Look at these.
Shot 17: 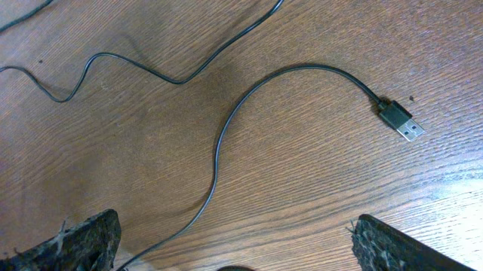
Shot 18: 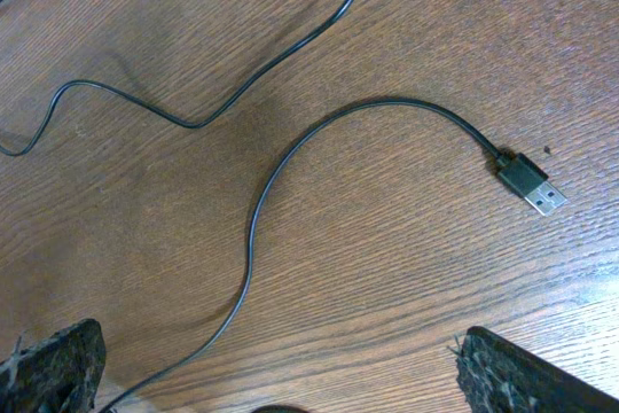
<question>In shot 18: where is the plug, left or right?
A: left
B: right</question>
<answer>B: right</answer>
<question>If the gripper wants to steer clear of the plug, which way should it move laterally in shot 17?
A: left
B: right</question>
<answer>A: left</answer>
